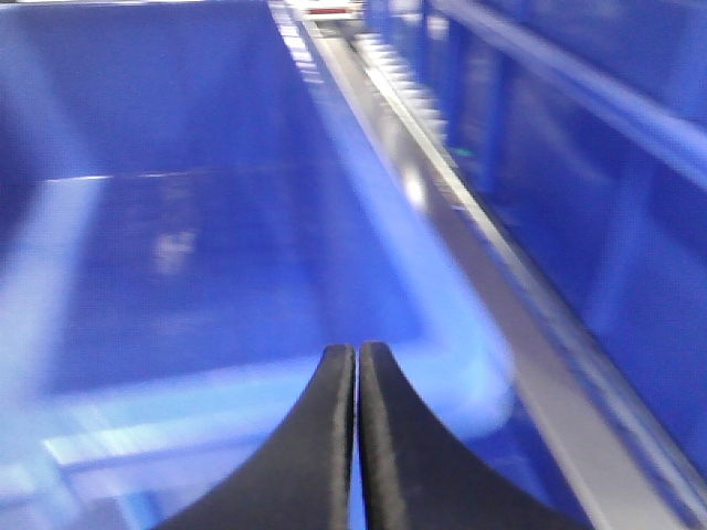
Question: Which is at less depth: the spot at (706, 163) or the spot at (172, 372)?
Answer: The spot at (706, 163)

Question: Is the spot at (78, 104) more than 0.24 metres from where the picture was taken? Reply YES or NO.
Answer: YES

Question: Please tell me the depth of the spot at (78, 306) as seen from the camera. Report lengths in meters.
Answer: 0.405 metres

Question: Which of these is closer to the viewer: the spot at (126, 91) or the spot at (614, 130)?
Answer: The spot at (614, 130)

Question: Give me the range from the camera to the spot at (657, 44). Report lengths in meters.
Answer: 0.292 metres

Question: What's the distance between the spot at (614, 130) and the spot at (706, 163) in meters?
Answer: 0.075 metres

